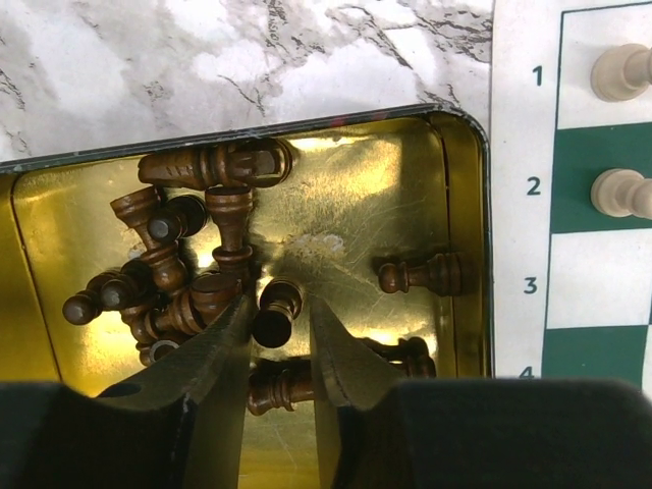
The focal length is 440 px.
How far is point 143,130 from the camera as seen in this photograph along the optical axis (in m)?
0.165

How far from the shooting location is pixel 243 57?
157 millimetres

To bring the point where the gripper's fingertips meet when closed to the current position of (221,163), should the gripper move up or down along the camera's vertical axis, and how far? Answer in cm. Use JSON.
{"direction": "up", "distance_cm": 4.8}

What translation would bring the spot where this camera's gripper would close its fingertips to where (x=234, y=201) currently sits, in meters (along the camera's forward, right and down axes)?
(0.001, -0.016, -0.035)

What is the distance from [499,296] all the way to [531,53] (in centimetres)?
8.6

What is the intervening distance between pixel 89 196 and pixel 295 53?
0.097 metres

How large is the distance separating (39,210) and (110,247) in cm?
3.2

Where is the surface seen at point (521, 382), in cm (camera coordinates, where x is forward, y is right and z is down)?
(3.6, 1.5, 1.1)

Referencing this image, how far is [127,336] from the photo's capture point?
0.182 metres

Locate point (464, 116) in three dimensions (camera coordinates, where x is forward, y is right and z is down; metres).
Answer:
(0.107, 0.033, -0.030)

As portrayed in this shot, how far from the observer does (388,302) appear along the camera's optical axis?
6.80 inches

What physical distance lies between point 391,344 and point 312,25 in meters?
0.122

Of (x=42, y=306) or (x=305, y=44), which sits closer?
(x=305, y=44)

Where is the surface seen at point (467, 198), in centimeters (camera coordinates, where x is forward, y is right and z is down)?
(13.6, 4.2, -1.4)

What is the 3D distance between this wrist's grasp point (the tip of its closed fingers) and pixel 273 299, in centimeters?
1.0

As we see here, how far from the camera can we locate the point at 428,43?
0.504 ft

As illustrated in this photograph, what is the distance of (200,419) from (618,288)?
0.165 meters

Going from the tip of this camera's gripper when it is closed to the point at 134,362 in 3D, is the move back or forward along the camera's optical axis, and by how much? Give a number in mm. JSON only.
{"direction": "forward", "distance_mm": 36}

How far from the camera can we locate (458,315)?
0.164 metres

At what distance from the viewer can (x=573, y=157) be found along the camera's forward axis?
15.8 centimetres

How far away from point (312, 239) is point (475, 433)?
0.452ft

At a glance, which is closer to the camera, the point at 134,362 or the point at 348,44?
the point at 348,44

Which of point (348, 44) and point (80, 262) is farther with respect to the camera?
point (80, 262)

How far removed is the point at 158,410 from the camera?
0.151 feet

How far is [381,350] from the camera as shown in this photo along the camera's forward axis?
0.175 meters
